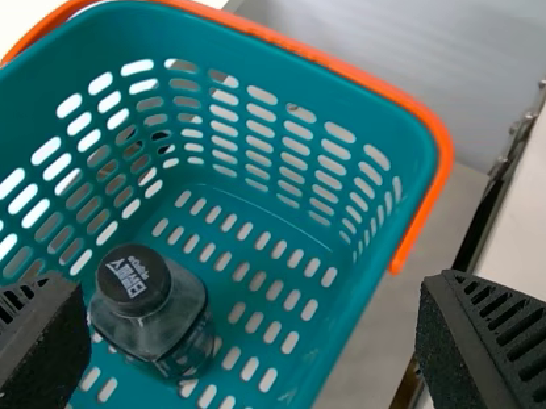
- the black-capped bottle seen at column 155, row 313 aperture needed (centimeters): 6.5
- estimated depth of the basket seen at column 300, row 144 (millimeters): 413
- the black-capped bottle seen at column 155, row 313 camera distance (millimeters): 305
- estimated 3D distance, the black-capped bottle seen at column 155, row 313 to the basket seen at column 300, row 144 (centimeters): 18.5
